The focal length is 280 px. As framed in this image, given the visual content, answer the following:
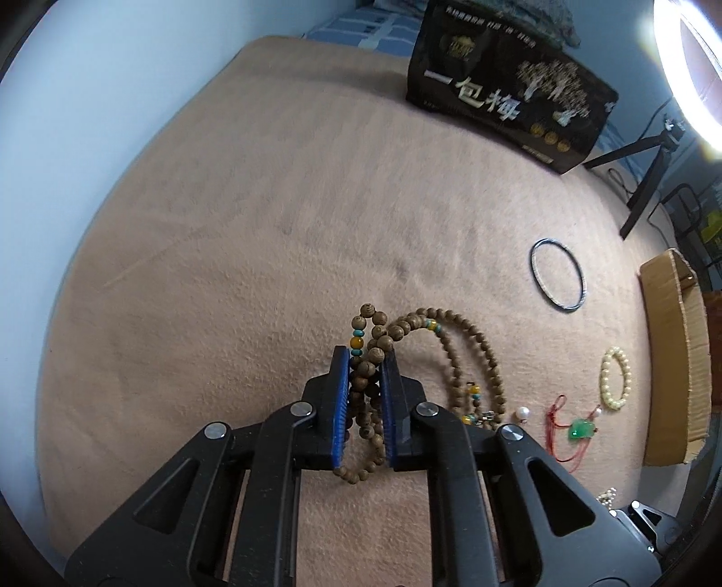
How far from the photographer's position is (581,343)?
178mm

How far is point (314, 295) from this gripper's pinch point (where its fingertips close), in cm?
5.3

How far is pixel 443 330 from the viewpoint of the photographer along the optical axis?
16.7 cm

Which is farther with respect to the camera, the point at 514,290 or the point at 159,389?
the point at 514,290

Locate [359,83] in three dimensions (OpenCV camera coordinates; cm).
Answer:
(-0.3, -24.4, 27.4)

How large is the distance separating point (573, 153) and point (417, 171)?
217 mm

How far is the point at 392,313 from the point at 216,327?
0.108 meters

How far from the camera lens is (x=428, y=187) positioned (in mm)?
214

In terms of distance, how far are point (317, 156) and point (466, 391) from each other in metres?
0.208

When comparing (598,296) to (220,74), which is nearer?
(598,296)

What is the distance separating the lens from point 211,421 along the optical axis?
12.8cm

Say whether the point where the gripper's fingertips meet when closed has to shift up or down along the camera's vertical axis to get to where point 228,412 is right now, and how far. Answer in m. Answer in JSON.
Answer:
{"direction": "down", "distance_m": 0.037}

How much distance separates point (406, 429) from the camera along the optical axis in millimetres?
70

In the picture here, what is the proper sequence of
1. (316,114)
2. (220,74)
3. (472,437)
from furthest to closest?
(220,74) > (316,114) > (472,437)

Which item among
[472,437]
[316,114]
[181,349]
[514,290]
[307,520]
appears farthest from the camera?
[316,114]

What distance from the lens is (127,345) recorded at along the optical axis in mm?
132

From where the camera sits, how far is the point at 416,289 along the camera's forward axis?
177 mm

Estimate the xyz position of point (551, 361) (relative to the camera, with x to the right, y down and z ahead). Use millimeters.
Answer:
(143, 58, 169)

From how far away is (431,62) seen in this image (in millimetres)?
219

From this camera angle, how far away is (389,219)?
0.641 feet

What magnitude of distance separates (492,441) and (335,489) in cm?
10.4

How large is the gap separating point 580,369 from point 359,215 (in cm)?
21.9

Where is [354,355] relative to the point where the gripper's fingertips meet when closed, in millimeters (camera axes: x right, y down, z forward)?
(-3, -4, -13)

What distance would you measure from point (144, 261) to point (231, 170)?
10.0 cm

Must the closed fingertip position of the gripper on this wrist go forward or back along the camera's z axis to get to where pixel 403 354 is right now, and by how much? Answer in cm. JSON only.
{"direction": "forward", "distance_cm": 2.8}

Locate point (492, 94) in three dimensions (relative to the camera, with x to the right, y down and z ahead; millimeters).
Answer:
(143, -207, 225)

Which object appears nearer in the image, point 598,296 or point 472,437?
point 472,437
